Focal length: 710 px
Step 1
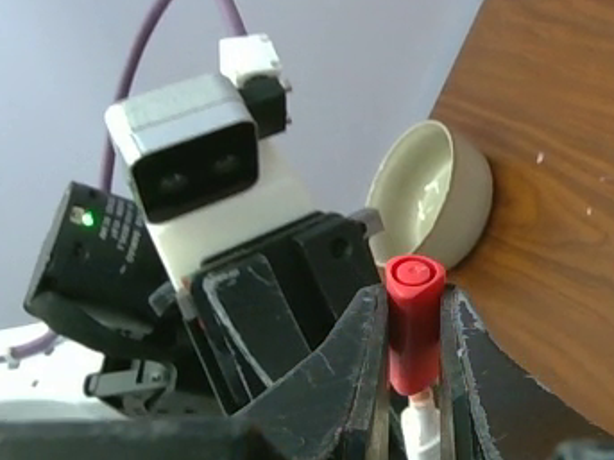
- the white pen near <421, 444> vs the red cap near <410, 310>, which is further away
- the white pen
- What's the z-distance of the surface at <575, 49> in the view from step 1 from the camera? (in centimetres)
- 58 centimeters
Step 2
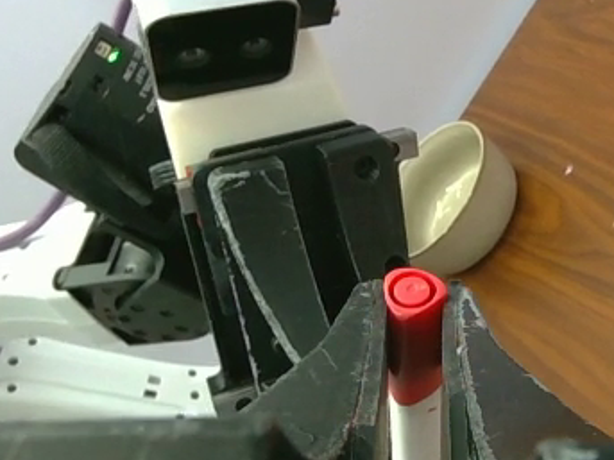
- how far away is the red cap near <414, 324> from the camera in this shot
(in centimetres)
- 13 centimeters
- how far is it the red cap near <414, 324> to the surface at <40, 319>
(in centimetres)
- 30 centimeters
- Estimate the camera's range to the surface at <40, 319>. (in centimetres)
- 39 centimeters
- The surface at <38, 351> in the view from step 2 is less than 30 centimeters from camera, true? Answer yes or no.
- no
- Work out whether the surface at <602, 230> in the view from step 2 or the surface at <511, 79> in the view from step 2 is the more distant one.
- the surface at <511, 79> in the view from step 2
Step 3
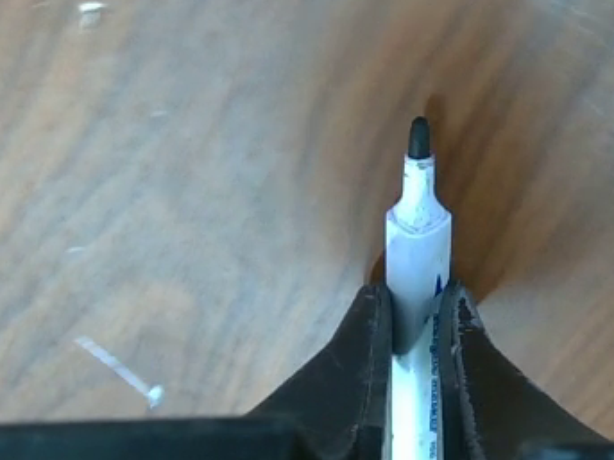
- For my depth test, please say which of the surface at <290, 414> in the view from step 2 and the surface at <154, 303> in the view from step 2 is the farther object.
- the surface at <154, 303> in the view from step 2
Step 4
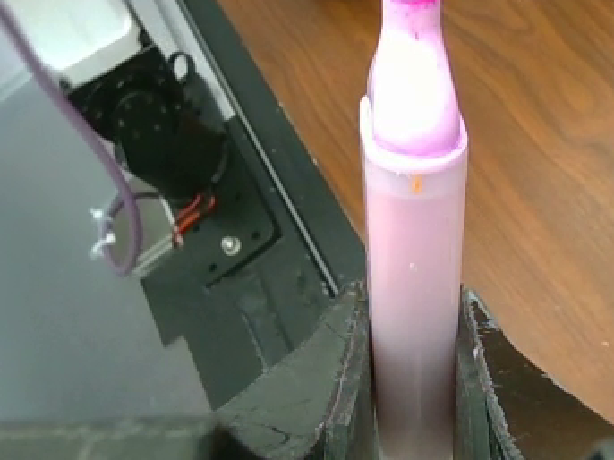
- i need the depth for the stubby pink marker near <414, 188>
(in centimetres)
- 9 centimeters
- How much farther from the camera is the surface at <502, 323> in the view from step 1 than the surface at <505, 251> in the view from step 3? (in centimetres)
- 42 centimeters
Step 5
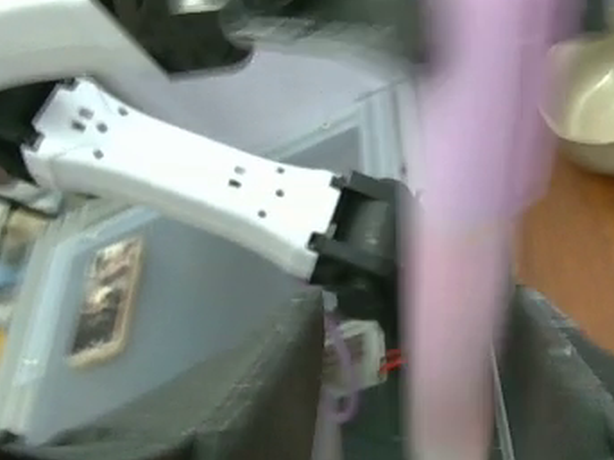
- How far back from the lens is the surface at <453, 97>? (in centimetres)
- 10 centimeters
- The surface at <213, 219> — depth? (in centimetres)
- 47 centimeters
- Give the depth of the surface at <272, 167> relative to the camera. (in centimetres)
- 48 centimeters
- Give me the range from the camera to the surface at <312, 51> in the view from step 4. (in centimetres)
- 58 centimeters
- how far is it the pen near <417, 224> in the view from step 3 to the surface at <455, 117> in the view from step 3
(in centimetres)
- 2 centimeters
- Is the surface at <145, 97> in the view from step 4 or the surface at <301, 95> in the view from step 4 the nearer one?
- the surface at <145, 97> in the view from step 4
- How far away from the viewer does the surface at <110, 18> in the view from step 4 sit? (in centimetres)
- 43 centimeters
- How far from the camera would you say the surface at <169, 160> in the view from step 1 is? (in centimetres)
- 23 centimeters
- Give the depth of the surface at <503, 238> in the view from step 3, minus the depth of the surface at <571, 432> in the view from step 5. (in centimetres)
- 5 centimeters
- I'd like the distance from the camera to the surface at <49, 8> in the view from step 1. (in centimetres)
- 69 centimeters
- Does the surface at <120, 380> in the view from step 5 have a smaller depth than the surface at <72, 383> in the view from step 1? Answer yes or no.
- no
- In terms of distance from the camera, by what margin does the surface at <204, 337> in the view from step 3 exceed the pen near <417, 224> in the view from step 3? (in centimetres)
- 4 centimeters
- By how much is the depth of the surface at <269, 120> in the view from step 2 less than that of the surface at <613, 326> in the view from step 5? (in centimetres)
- 25 centimeters
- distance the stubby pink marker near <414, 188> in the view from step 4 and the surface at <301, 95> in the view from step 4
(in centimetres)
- 48 centimeters
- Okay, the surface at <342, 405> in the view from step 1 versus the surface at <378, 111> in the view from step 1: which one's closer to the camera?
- the surface at <342, 405> in the view from step 1
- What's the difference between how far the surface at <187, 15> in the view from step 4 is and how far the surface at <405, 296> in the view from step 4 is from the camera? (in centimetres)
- 57 centimeters
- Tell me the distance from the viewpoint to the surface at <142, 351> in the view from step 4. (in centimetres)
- 54 centimeters
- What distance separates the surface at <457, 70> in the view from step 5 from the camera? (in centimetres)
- 9 centimeters
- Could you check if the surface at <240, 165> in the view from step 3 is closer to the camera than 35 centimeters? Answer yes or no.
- yes
